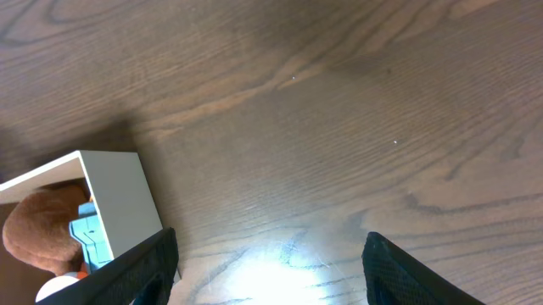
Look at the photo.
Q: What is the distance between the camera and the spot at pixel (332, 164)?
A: Roughly 0.344 m from the viewpoint.
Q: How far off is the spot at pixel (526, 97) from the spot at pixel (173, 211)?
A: It comes to 0.453 m.
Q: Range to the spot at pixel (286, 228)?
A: 0.350 m, roughly.
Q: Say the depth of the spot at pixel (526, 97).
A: Close to 0.313 m.
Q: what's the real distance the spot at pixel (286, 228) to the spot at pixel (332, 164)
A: roughly 0.099 m
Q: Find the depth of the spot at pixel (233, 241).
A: It's roughly 0.359 m from the lens.
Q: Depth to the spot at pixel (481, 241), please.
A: Its depth is about 0.314 m.
